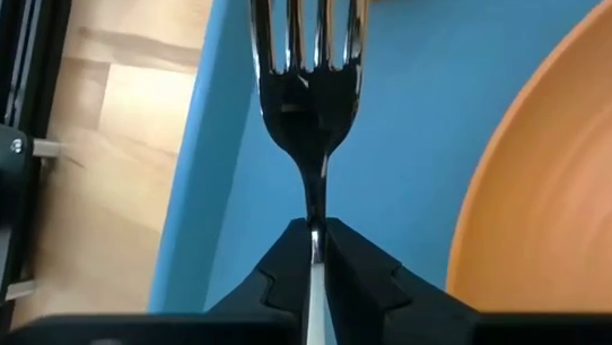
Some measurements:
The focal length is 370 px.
Point to a fork. [311, 102]
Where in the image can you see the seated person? Not in frame.
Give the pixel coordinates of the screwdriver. Screwdriver not found.
